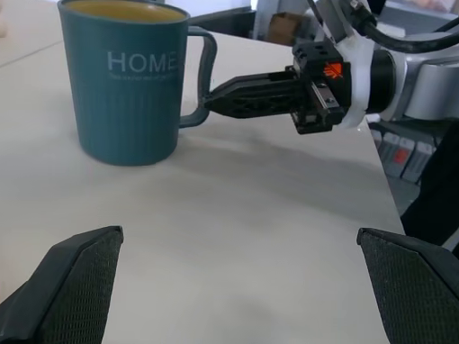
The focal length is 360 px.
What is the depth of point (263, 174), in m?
0.271
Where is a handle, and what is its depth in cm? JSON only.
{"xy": [202, 84], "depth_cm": 26.2}
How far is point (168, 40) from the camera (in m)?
0.203
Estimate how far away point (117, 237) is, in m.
0.100
